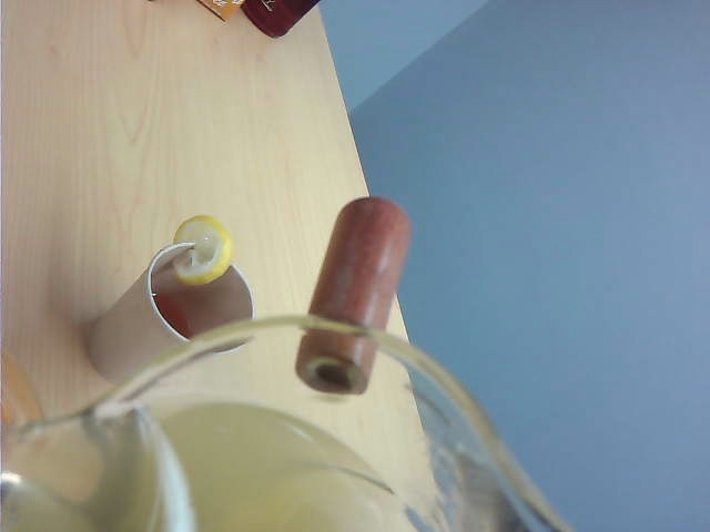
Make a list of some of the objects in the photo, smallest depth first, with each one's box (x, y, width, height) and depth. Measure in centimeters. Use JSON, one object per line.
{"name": "white paper cup", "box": [88, 243, 166, 138], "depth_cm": 29.7}
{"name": "lemon slice", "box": [173, 215, 60, 70], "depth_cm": 32.3}

